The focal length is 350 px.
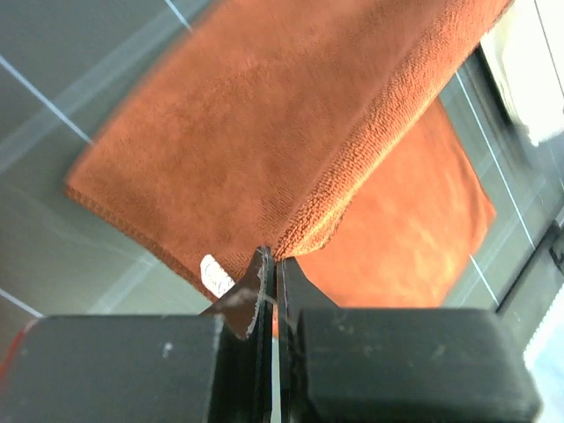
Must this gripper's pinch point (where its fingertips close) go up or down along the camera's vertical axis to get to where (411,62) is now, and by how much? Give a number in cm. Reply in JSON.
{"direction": "up", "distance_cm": 7.9}

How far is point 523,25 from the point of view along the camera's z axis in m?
0.33

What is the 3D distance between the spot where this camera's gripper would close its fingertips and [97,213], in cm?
13.3

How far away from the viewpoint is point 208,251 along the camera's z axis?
0.18 meters

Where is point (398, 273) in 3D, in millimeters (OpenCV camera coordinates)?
(125, 65, 374)

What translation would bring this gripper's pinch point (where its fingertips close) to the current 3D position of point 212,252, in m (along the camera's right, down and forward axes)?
(-0.033, 0.002, 0.029)

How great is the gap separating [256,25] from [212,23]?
3.1 centimetres

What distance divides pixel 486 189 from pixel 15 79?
1.563 ft

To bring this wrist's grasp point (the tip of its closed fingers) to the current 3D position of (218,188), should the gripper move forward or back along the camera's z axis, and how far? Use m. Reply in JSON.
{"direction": "forward", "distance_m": 0.054}

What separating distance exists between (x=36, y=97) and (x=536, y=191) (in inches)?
22.97

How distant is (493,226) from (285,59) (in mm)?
374

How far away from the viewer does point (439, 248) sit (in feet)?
1.29

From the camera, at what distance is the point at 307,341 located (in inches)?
1.32

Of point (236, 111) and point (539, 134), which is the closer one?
point (236, 111)

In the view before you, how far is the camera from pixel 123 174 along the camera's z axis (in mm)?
217

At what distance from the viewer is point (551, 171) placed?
498mm

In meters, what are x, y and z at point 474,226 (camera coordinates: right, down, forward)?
(0.236, 0.017, 0.423)

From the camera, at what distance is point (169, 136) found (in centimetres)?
22.4

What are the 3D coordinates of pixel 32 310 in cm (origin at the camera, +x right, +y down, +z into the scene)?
(-16.4, 6.3, 22.3)

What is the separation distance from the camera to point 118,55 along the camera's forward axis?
0.739ft

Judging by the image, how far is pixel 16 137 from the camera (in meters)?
0.21

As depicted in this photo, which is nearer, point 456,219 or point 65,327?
point 65,327

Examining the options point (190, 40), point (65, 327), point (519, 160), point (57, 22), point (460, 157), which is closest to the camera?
point (65, 327)

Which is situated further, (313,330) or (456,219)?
(456,219)

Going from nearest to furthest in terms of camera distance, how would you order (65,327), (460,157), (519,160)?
1. (65,327)
2. (460,157)
3. (519,160)

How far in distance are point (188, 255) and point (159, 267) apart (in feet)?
0.26
